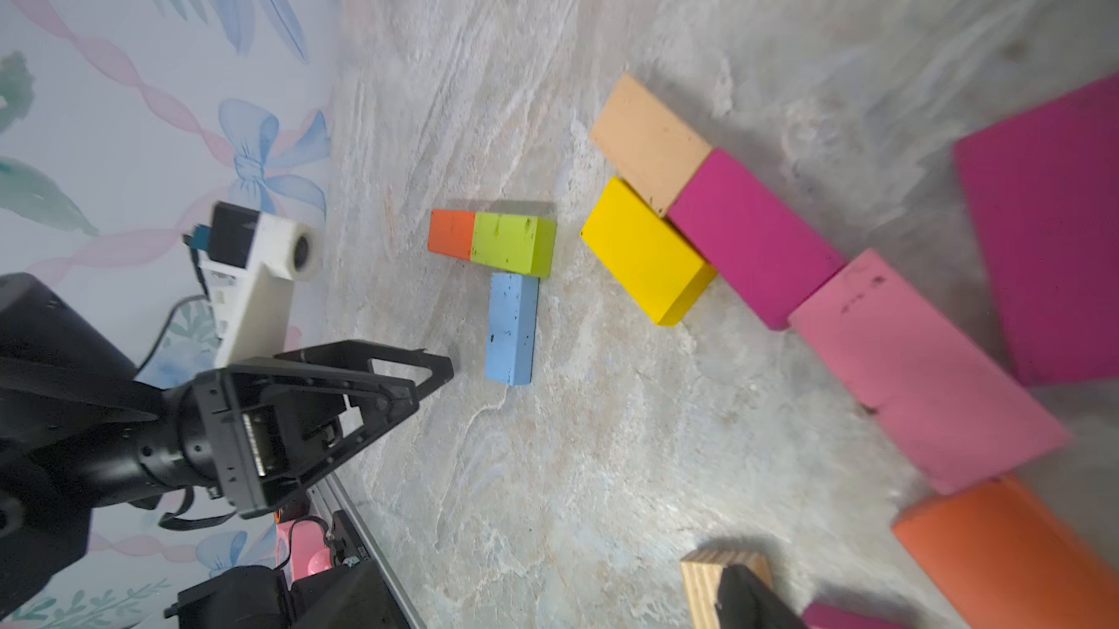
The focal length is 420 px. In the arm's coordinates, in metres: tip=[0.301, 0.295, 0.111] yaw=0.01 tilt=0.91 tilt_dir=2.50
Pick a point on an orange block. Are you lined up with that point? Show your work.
Orange block: at (1001, 581)
Going straight down, the gripper lands at: (740, 495)
Offset right in the image ≈ 0.070 m
Offset up in the image ≈ -0.002 m
Image right, in the arm's axes = (cos(yaw), sin(yaw)) = (cos(0.01), sin(0.01)) = (1.000, 0.010)
Image up, in the arm's axes = (-sin(yaw), cos(yaw)) = (-0.010, 1.000)
Move = offset right · image right + offset up · image up = 0.070 · (1.000, 0.010) + (-0.002) · (-0.010, 1.000) = (0.070, -0.001) m
Target = tip + move = (0.301, 0.295) + (0.070, -0.001) = (0.371, 0.294) m
Length of the move = √(0.070² + (-0.001)²) = 0.070 m
Lined up (within 0.02 m)? 0.070 ≥ 0.02, so no
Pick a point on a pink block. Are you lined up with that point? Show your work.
Pink block: at (758, 243)
Going straight down, the gripper lands at: (740, 495)
Offset right in the image ≈ 0.014 m
Offset up in the image ≈ 0.087 m
Image right, in the arm's axes = (cos(yaw), sin(yaw)) = (cos(0.01), sin(0.01)) = (1.000, 0.010)
Image up, in the arm's axes = (-sin(yaw), cos(yaw)) = (-0.010, 1.000)
Move = offset right · image right + offset up · image up = 0.014 · (1.000, 0.010) + 0.087 · (-0.010, 1.000) = (0.013, 0.087) m
Target = tip + move = (0.301, 0.295) + (0.013, 0.087) = (0.314, 0.382) m
Length of the move = √(0.013² + 0.087²) = 0.088 m
Lined up (within 0.02 m)? 0.088 ≥ 0.02, so no
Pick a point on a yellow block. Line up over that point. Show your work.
Yellow block: at (647, 253)
Going straight down, the gripper lands at: (740, 495)
Offset right in the image ≈ -0.031 m
Offset up in the image ≈ 0.091 m
Image right, in the arm's axes = (cos(yaw), sin(yaw)) = (cos(0.01), sin(0.01)) = (1.000, 0.010)
Image up, in the arm's axes = (-sin(yaw), cos(yaw)) = (-0.010, 1.000)
Move = offset right · image right + offset up · image up = -0.031 · (1.000, 0.010) + 0.091 · (-0.010, 1.000) = (-0.032, 0.091) m
Target = tip + move = (0.301, 0.295) + (-0.032, 0.091) = (0.269, 0.386) m
Length of the move = √((-0.032)² + 0.091²) = 0.096 m
Lined up before the move (within 0.02 m)? 0.096 ≥ 0.02, so no
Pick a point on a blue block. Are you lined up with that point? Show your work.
Blue block: at (515, 290)
Going straight down, the gripper lands at: (740, 495)
Offset right in the image ≈ -0.119 m
Offset up in the image ≈ 0.087 m
Image right, in the arm's axes = (cos(yaw), sin(yaw)) = (cos(0.01), sin(0.01)) = (1.000, 0.010)
Image up, in the arm's axes = (-sin(yaw), cos(yaw)) = (-0.010, 1.000)
Move = offset right · image right + offset up · image up = -0.119 · (1.000, 0.010) + 0.087 · (-0.010, 1.000) = (-0.120, 0.086) m
Target = tip + move = (0.301, 0.295) + (-0.120, 0.086) = (0.181, 0.381) m
Length of the move = √((-0.120)² + 0.086²) = 0.148 m
Lined up (within 0.02 m)? 0.148 ≥ 0.02, so no
